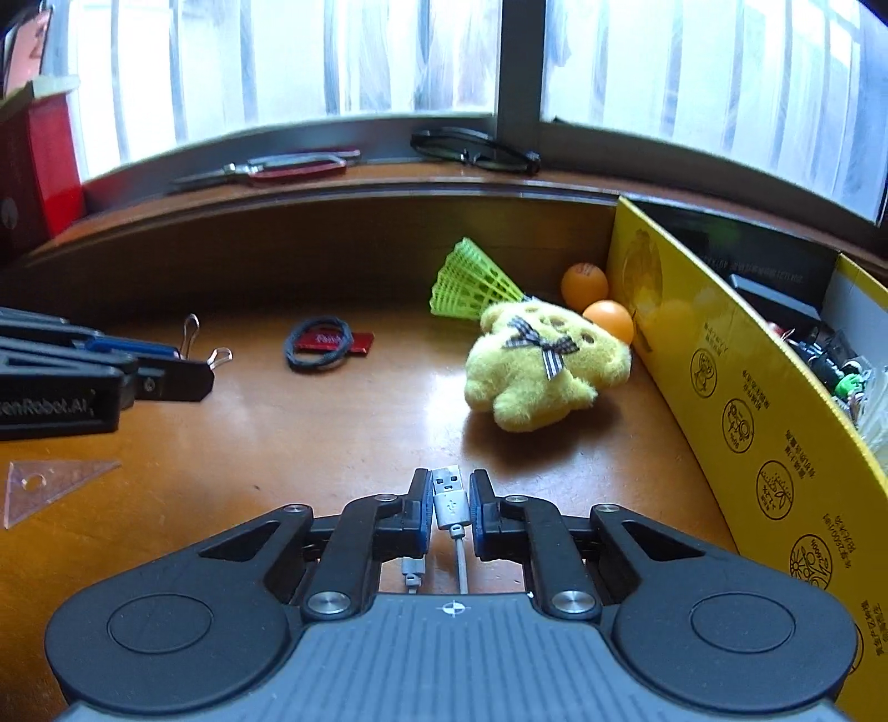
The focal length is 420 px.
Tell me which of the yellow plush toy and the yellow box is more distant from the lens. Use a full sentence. Seen from the camera, of the yellow plush toy and the yellow box the further one is the yellow plush toy.
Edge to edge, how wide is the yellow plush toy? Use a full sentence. To grasp the yellow plush toy, the gripper must open about 7.3 cm.
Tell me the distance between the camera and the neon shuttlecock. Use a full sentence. The depth at the neon shuttlecock is 29.9 cm.
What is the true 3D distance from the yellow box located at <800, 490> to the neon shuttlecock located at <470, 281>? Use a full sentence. Taking depth into account, the yellow box located at <800, 490> and the neon shuttlecock located at <470, 281> are 25.0 cm apart.
